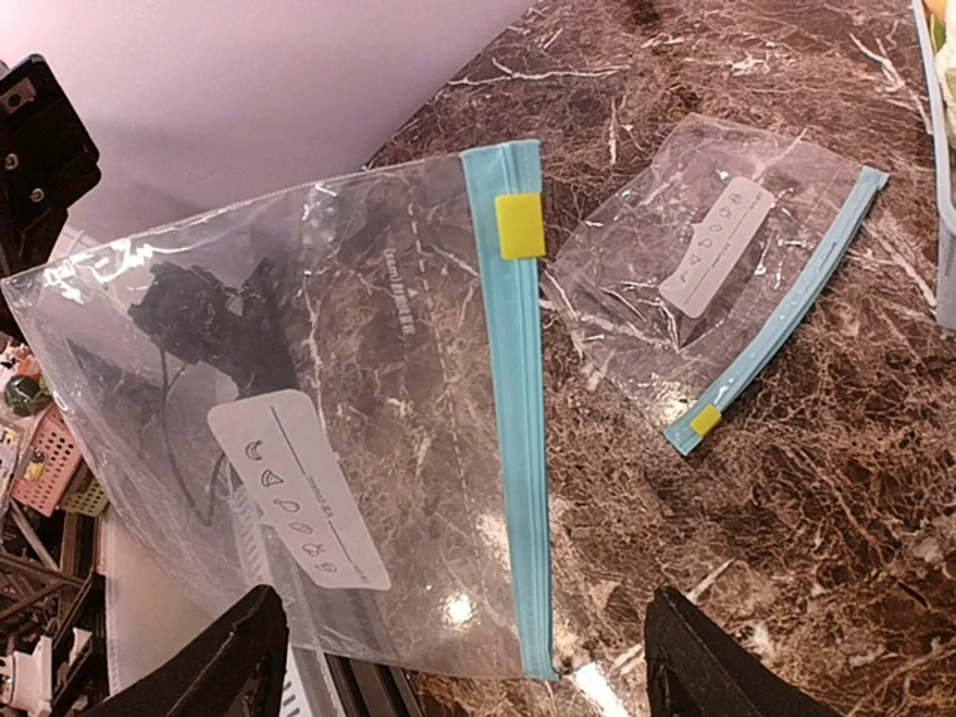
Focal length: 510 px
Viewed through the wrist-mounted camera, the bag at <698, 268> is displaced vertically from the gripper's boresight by 0.024 m up.
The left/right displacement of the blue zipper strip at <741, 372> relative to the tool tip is 0.130 m to the right.
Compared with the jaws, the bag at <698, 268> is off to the right.
